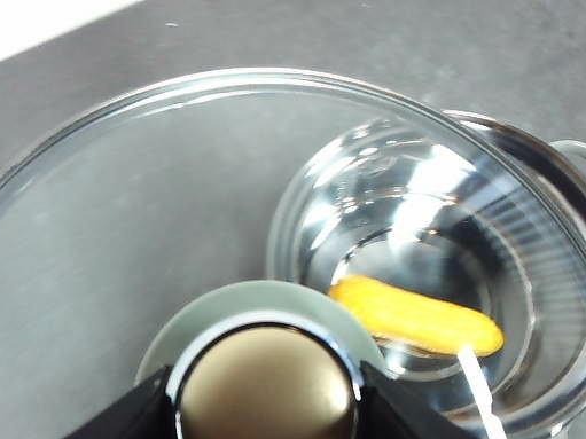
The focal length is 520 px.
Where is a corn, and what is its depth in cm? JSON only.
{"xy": [434, 326], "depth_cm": 39.3}
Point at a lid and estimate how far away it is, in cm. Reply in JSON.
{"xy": [138, 211], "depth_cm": 52.3}
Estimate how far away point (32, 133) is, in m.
0.557
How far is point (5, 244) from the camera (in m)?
0.515
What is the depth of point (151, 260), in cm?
50.5
